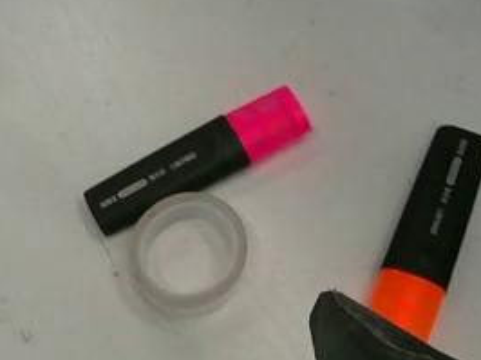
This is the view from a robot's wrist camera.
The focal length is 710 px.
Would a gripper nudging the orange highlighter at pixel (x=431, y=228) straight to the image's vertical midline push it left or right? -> left
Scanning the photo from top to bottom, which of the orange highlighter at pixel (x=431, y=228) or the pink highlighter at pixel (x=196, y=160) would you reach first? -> the pink highlighter
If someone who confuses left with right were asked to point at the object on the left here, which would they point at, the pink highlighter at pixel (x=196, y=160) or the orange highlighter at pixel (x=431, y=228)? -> the orange highlighter
